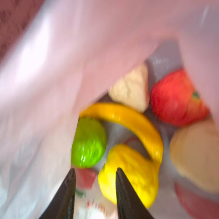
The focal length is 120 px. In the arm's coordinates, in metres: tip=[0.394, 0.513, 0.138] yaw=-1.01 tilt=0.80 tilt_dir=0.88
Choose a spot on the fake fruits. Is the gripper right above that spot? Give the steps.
Fake fruits: at (129, 117)
Where the gripper would land: (107, 164)
Error right in the picture ≈ 0.029 m
Error up in the picture ≈ 0.057 m
Picture right, in the arm's axes = (cos(yaw), sin(yaw)) = (cos(-1.01), sin(-1.01)) = (0.532, -0.847)
Picture up, in the arm's axes = (-sin(yaw), cos(yaw)) = (0.847, 0.532)
Move = error right × picture right + error up × picture up = 0.029 × (0.532, -0.847) + 0.057 × (0.847, 0.532) = (0.064, 0.006) m
Goal = tip + move = (0.394, 0.513) + (0.064, 0.006) = (0.458, 0.519) m
Distance to move = √(0.064² + 0.006²) = 0.064 m
Lined up (within 0.02 m)? 0.064 ≥ 0.02, so no
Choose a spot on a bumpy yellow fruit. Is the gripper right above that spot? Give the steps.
Bumpy yellow fruit: at (132, 176)
Where the gripper would land: (107, 164)
Error right in the picture ≈ 0.028 m
Error up in the picture ≈ -0.010 m
Picture right, in the arm's axes = (cos(yaw), sin(yaw)) = (cos(-1.01), sin(-1.01)) = (0.532, -0.847)
Picture up, in the arm's axes = (-sin(yaw), cos(yaw)) = (0.847, 0.532)
Move = error right × picture right + error up × picture up = 0.028 × (0.532, -0.847) + (-0.010) × (0.847, 0.532) = (0.006, -0.029) m
Goal = tip + move = (0.394, 0.513) + (0.006, -0.029) = (0.400, 0.484) m
Distance to move = √(0.006² + (-0.029)²) = 0.030 m
Lined up (within 0.02 m)? 0.030 ≥ 0.02, so no
